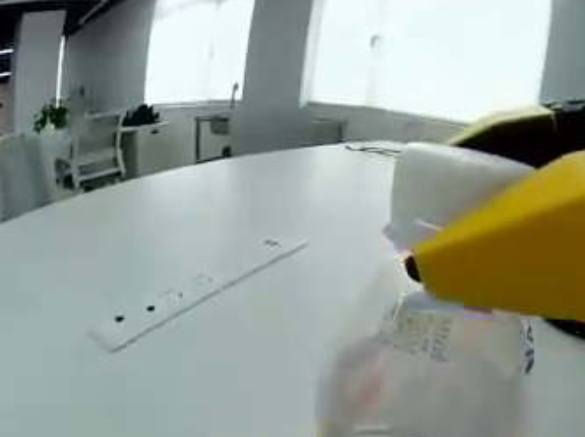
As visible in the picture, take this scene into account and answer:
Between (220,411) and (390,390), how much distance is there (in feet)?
0.604

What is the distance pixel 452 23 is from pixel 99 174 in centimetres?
286.6

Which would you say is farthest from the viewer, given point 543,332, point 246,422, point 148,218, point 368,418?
point 148,218

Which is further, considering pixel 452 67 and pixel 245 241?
pixel 452 67

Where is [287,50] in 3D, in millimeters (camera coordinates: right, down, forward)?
(-117, -1394, 2859)

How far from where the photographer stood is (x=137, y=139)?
117.19 inches

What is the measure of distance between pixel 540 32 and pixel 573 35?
0.228m

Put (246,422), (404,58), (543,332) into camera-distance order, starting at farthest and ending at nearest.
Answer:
(404,58) → (543,332) → (246,422)

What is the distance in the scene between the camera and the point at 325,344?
11.22 inches

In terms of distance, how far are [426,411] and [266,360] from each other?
21.7cm

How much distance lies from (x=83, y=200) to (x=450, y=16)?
2.399 m

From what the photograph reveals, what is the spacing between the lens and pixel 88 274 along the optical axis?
1.312ft

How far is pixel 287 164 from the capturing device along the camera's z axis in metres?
1.069

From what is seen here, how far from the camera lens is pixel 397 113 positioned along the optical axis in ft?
8.084

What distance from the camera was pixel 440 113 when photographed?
230.5 cm

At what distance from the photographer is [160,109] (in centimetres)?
396.3

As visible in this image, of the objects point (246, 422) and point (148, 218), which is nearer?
point (246, 422)

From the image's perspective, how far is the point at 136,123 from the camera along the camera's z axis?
314.8 centimetres

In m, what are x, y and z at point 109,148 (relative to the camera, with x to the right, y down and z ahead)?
(-1.605, -0.655, 2.902)

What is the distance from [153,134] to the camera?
3096 mm

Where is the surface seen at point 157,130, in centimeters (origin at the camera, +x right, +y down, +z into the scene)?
(-123.6, -80.8, 311.8)

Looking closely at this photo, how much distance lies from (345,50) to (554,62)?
4.898 ft

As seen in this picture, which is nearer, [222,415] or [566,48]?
[222,415]
